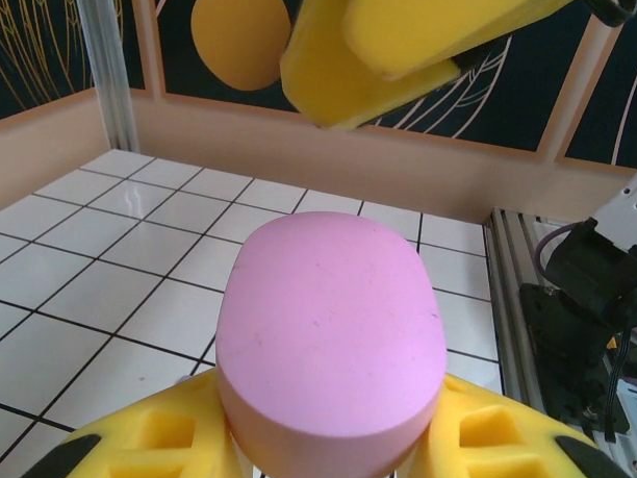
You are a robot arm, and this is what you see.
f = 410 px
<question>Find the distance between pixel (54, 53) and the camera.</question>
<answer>Depth: 65.0cm.</answer>
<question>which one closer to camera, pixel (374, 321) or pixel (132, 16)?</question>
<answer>I'd say pixel (374, 321).</answer>
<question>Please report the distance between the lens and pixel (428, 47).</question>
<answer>Its depth is about 7.9cm.</answer>
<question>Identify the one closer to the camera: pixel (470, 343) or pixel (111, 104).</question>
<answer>Pixel (470, 343) sits closer.</answer>
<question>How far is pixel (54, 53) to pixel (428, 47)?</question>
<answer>Around 76.8cm, point to point.</answer>
